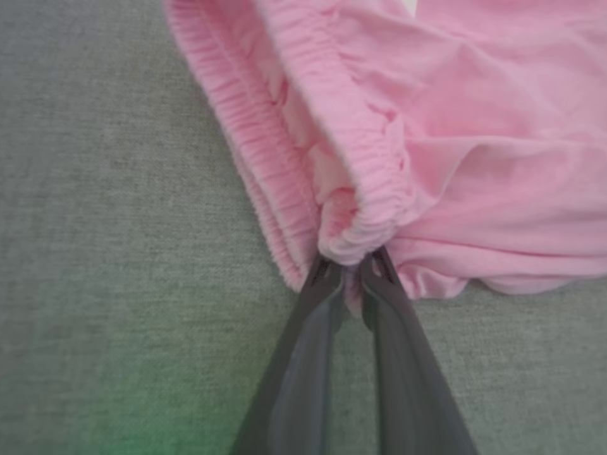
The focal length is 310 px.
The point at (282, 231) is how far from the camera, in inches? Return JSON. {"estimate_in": 3.9}
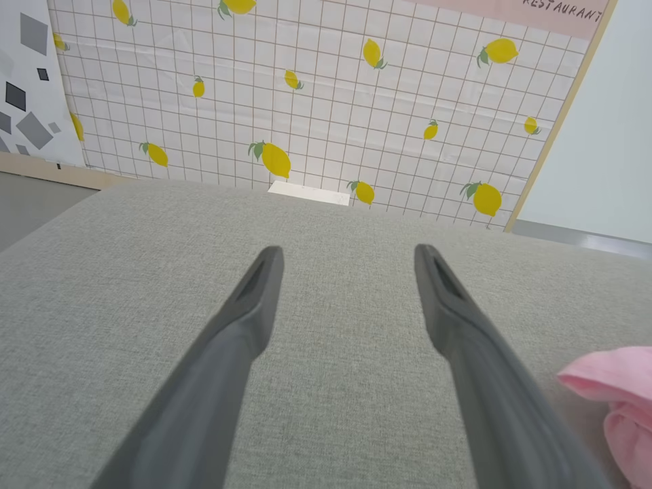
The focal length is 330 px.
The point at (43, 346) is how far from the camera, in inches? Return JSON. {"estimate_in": 8.0}
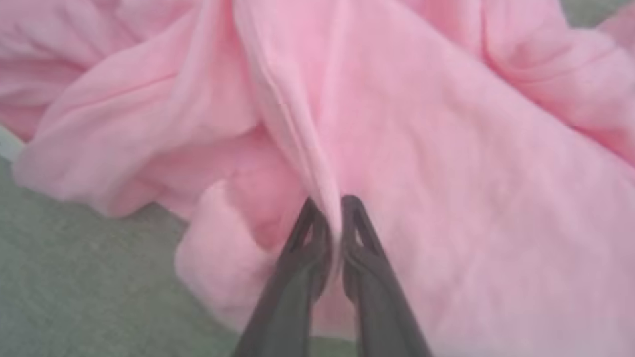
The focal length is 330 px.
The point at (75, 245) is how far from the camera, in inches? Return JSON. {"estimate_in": 4.9}
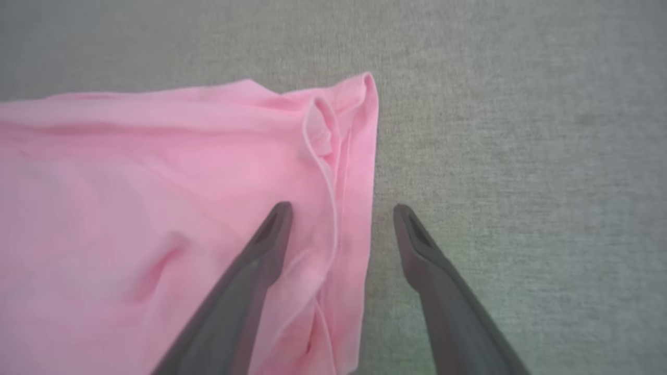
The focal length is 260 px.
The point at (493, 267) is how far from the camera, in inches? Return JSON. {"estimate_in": 3.9}
